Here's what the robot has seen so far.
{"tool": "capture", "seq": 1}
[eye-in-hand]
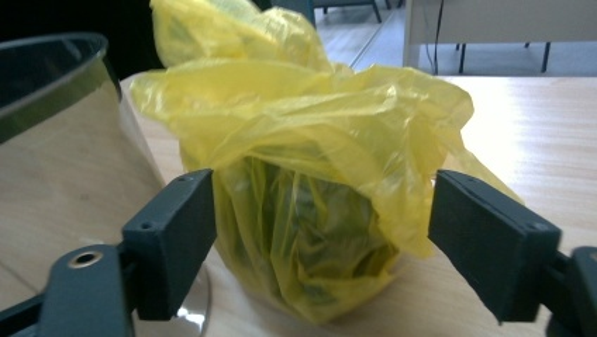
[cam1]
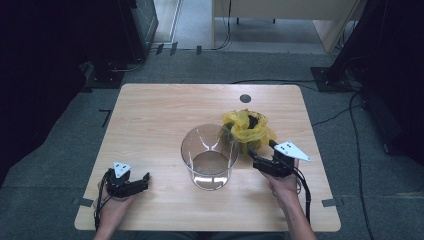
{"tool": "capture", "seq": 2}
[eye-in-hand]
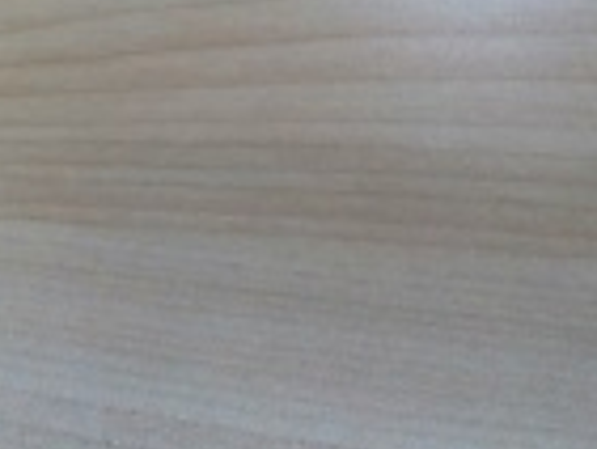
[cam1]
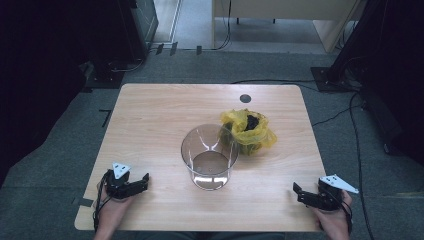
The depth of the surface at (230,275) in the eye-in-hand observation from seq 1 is two hundred fourteen millimetres.
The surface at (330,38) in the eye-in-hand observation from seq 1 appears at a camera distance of two thousand seven hundred forty-one millimetres.
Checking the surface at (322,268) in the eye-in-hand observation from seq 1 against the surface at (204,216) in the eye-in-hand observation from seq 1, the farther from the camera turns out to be the surface at (322,268) in the eye-in-hand observation from seq 1.
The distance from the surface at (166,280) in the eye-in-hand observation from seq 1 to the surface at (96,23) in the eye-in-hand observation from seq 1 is one thousand four hundred seventy-six millimetres.
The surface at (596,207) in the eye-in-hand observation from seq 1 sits two hundred twelve millimetres from the camera.
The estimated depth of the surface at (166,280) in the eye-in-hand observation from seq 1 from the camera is sixty-seven millimetres.
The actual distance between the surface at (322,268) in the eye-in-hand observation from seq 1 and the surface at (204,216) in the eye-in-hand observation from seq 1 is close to seventy-one millimetres.
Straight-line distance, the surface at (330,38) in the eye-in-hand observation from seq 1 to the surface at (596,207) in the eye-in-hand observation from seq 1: two thousand seven hundred ninety-eight millimetres.
